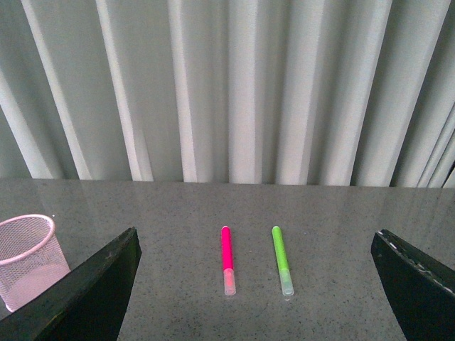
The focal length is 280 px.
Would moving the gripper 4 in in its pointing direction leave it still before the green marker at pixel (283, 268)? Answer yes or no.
yes

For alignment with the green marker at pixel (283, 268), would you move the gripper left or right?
right

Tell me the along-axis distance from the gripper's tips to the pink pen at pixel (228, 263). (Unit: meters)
0.227 m

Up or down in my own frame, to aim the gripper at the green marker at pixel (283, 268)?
down

